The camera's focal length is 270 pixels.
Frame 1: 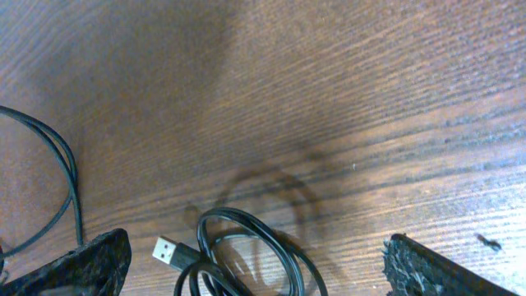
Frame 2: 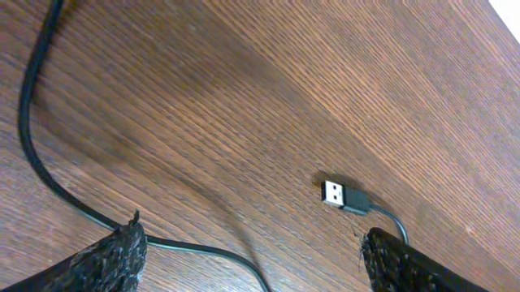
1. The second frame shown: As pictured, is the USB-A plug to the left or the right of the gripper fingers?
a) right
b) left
a
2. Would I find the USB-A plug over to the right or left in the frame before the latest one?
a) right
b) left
b
